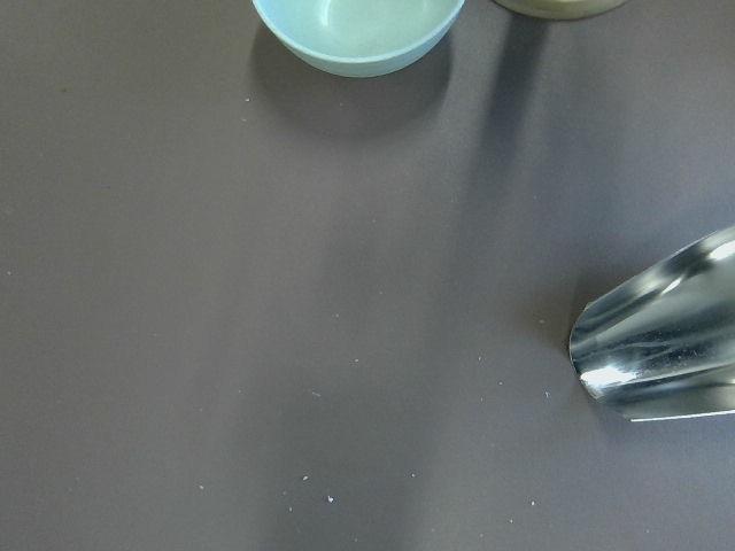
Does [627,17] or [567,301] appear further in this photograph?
[627,17]

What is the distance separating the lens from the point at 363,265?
0.336 m

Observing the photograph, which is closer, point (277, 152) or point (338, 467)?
point (338, 467)

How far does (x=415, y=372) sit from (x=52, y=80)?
0.324m

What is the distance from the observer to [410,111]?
0.349 metres

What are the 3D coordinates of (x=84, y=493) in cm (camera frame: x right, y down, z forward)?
(-17.7, 13.7, 32.9)

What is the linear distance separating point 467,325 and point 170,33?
28.7 centimetres

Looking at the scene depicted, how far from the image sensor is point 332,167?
348mm

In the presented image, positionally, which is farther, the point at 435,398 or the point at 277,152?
the point at 277,152

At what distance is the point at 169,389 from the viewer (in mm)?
335

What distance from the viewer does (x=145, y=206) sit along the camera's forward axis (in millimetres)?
355

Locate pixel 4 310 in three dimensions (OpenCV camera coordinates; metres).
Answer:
(-0.243, 0.024, 0.352)

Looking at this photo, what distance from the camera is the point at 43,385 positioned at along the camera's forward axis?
0.342m

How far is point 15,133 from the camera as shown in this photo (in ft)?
1.216

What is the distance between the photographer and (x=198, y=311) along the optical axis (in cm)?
34.1

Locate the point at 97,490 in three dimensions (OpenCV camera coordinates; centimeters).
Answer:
(-16.9, 13.5, 32.9)

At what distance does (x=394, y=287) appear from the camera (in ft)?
1.091

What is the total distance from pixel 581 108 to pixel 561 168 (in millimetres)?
42

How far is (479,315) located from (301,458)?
0.139 metres

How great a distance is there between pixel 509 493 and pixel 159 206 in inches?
11.20

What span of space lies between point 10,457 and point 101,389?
7.2 centimetres
